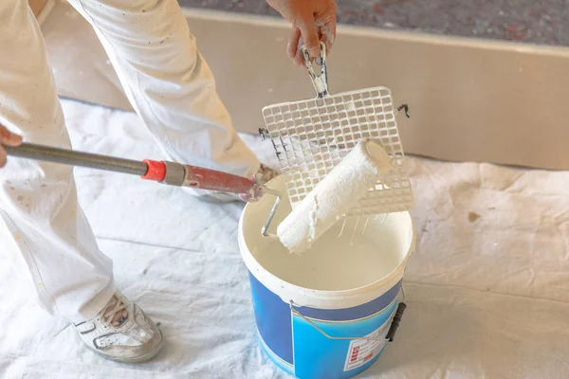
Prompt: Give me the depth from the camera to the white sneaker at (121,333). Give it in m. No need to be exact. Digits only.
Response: 1.9

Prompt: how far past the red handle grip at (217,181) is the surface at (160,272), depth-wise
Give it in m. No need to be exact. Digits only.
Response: 0.5

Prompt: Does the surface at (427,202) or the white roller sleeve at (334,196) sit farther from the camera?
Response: surface at (427,202)

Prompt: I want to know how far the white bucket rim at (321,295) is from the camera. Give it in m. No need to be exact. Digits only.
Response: 1.6

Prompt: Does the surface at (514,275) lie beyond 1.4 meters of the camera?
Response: yes

